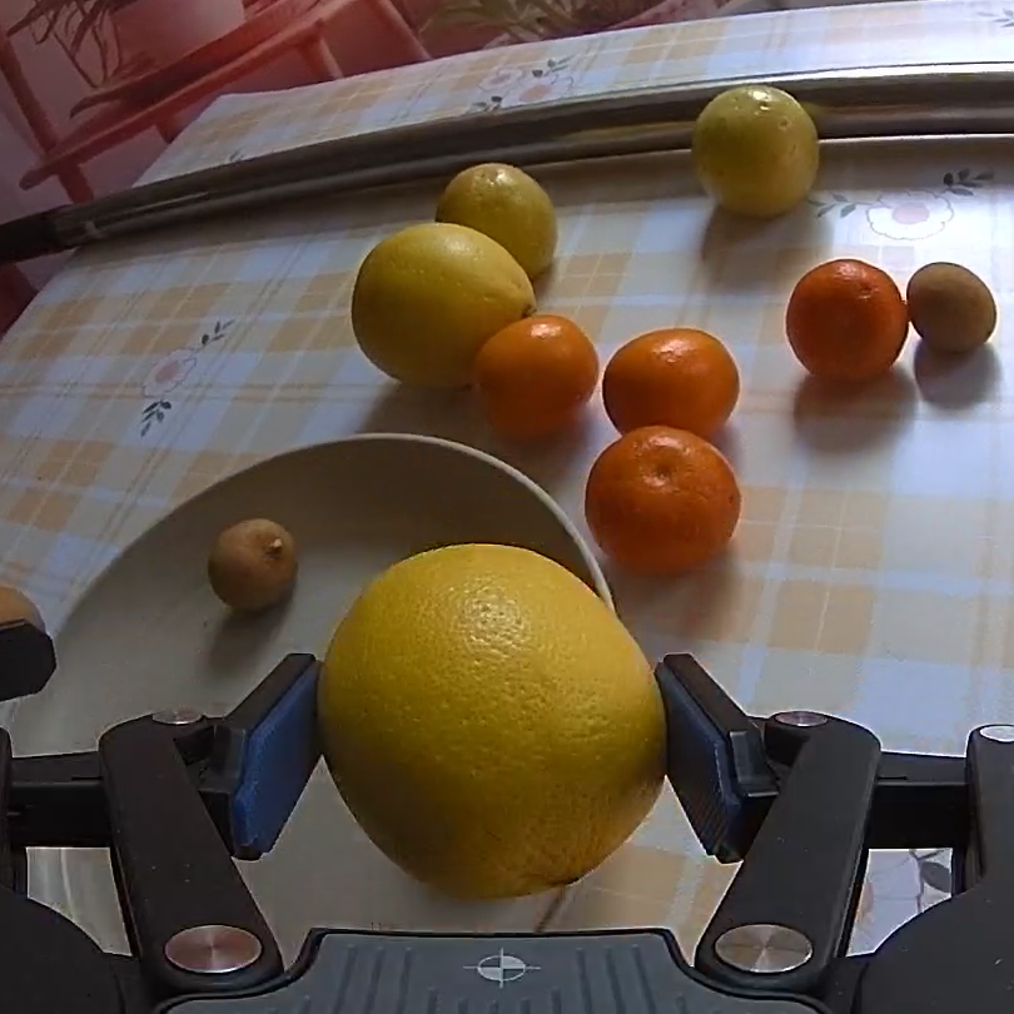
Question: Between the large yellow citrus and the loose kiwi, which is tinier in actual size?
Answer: The loose kiwi.

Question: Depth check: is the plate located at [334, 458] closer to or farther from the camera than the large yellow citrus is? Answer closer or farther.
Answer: Farther.

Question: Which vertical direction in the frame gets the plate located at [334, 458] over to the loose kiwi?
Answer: Up.

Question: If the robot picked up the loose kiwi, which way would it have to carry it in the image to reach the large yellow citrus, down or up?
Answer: Down.

